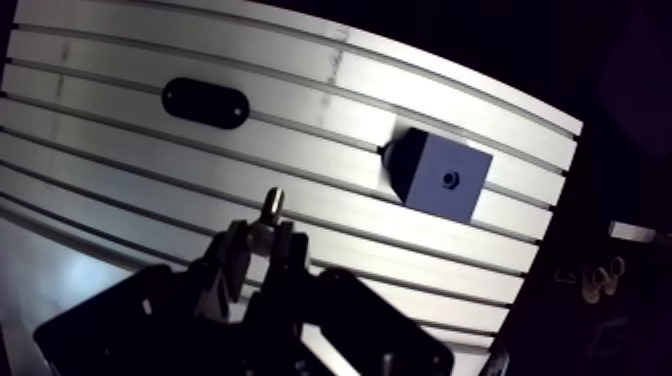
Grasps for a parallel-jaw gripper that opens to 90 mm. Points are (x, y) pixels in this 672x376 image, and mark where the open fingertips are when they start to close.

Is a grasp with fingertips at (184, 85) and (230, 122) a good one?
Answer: No

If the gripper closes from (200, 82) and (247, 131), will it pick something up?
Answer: No

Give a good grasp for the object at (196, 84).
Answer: [[199, 133], [213, 73]]

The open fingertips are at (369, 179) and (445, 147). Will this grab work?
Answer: No

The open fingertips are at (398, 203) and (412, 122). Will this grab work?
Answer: Yes

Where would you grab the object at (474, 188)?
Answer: [[394, 203], [425, 122]]

